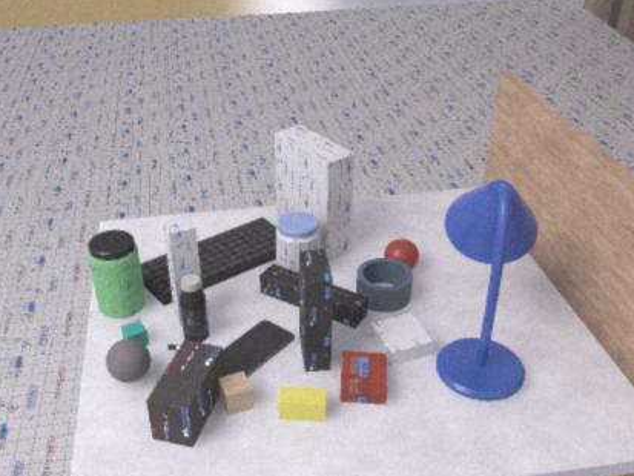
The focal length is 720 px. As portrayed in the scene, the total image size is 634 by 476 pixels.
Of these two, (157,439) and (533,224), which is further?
(533,224)

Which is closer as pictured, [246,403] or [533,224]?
[246,403]

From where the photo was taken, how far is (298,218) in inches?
50.47

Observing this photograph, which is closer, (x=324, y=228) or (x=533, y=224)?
(x=533, y=224)

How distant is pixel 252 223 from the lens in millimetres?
1442

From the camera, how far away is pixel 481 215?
1059 mm

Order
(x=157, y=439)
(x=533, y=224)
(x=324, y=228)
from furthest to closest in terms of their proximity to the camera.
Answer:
(x=324, y=228) > (x=533, y=224) > (x=157, y=439)

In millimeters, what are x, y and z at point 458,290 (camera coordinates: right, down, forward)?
(251, 95, 1284)

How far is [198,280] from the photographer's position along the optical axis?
1111mm

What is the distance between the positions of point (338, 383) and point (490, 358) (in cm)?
23.8

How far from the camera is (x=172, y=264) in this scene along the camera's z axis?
112.6 centimetres

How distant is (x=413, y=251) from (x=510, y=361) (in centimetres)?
28.5

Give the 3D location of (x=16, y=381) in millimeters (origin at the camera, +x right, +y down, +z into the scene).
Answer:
(-895, 427, 2087)

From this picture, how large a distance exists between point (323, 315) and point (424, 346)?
185mm

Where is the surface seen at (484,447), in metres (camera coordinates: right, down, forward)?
(0.229, 0.287, 0.980)

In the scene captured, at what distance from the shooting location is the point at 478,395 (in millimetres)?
1045

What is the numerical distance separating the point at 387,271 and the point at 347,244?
0.117 m

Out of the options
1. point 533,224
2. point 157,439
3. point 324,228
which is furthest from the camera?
point 324,228

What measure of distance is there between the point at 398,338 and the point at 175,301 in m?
0.370

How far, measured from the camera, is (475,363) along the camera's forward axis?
1.097 metres

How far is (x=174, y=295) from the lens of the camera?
1.180 metres

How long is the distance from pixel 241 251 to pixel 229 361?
0.300m

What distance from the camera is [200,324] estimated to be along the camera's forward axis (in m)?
1.137
